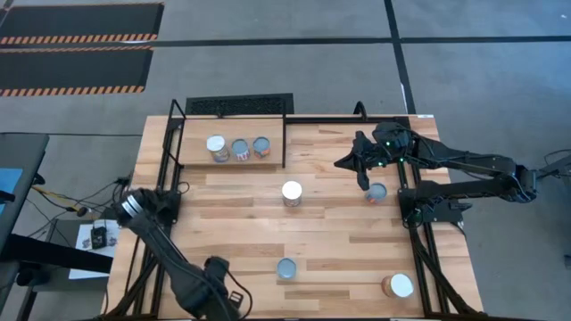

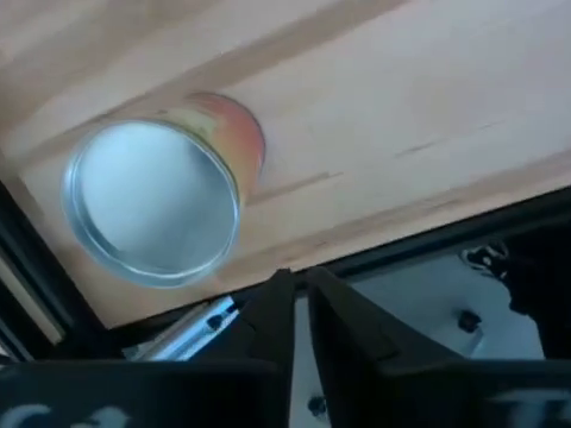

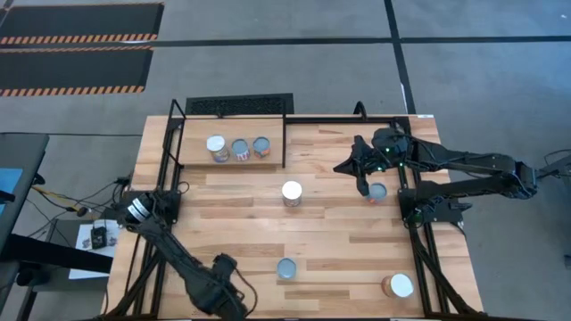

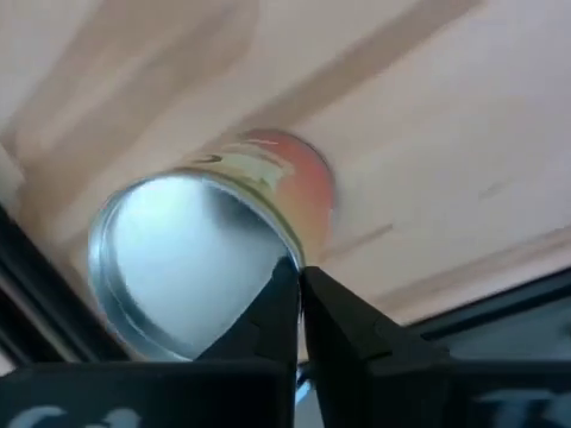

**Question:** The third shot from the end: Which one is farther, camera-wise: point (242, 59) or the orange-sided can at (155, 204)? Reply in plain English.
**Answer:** Given point (242, 59) and the orange-sided can at (155, 204), the farther one from the lens is point (242, 59).

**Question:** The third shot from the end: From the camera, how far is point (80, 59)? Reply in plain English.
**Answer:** The z-distance from the camera to point (80, 59) is 21.7 cm.

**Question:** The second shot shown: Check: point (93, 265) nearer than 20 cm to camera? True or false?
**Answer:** false

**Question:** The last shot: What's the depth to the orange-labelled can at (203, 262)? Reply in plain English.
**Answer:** The orange-labelled can at (203, 262) appears at a camera distance of 12.5 cm.

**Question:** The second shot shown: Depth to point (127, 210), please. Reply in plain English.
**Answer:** In camera coordinates, point (127, 210) has a depth of 14.7 cm.

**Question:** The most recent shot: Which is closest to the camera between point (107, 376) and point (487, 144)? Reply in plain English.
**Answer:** Of point (107, 376) and point (487, 144), the one in front from the camera's view is point (107, 376).

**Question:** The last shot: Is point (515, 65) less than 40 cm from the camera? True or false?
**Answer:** true

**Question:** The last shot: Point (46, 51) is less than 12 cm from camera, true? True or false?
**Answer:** false

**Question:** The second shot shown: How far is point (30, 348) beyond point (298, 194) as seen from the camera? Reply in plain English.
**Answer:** Measured from the camera, point (30, 348) sits behind point (298, 194) by 4.9 cm.

